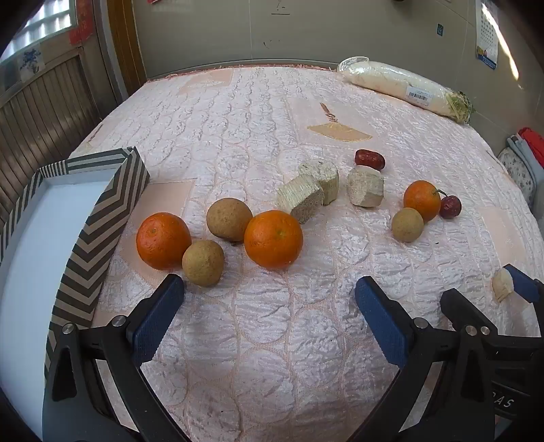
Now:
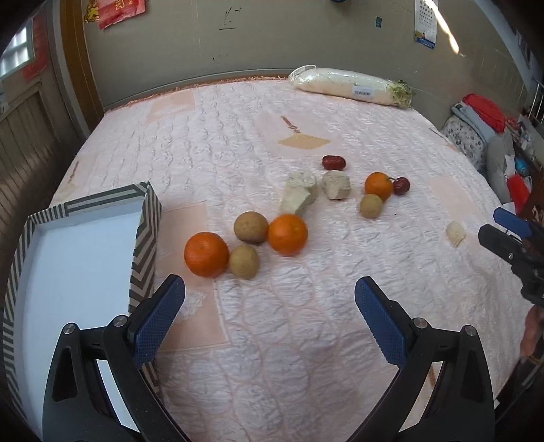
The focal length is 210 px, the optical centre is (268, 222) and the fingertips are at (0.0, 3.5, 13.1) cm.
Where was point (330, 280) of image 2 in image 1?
[318, 320]
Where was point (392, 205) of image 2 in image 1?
[435, 230]
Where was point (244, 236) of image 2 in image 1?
[214, 229]
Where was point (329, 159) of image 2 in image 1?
[364, 154]
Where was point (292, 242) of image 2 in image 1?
[272, 252]
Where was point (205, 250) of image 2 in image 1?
[153, 235]
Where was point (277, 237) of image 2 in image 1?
[252, 239]
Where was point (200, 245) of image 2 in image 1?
[152, 227]
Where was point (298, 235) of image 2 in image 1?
[283, 244]
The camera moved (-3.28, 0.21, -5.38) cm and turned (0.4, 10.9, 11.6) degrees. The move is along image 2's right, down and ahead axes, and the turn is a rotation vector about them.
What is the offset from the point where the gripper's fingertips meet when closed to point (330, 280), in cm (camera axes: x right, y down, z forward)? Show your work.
Match in image 1: (318, 320)
Lens distortion: noticeable, but triangulation still works here
Corrected for the turn = (318, 320) rotated by (-0.4, -10.9, -11.6) degrees = (296, 311)
Shift in x = 296 − 330 = -34 px
Pixels from centre = 296 − 268 = 28 px
Depth = (focal length × move right − pixels from centre × move ahead) ÷ shift = (210 × (-3.28) − 28 × (-5.38)) ÷ (-34) = (-688.8 − (-150.64)) ÷ (-34) = -538.16 ÷ (-34) = 15.8 cm
Right of the camera ≈ 5.0 cm
Down from the camera ≈ 4.7 cm
From the fingertips = (right, down, depth) − fingertips = (5.0, 4.7, 15.8) − (0.0, 3.5, 13.1) = (5.0, 1.2, 2.7) cm
Would the fingertips close on that exact spot? no
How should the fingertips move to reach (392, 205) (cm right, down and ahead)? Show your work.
Match in image 1: (435, 230)
Lens distortion: too large to triangulate
Depth by eye ≈ 21.1 cm
Right of the camera ≈ 14.2 cm
Down from the camera ≈ -1.9 cm
From the fingertips = (right, down, depth) − fingertips = (14.2, -1.9, 21.1) − (0.0, 3.5, 13.1) = (14.2, -5.4, 8.0) cm
Would the fingertips close on that exact spot? no
